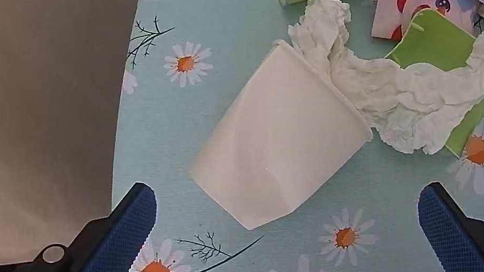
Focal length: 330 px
Prompt: Sliding the tissue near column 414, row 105 straight sideways out of the frame, which way is the shorter trip, left or right?
Response: Right

Prompt: Would light from a torch held at the tissue have to travel right or left across the picture to reach the white paper cup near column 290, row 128?
Response: Left

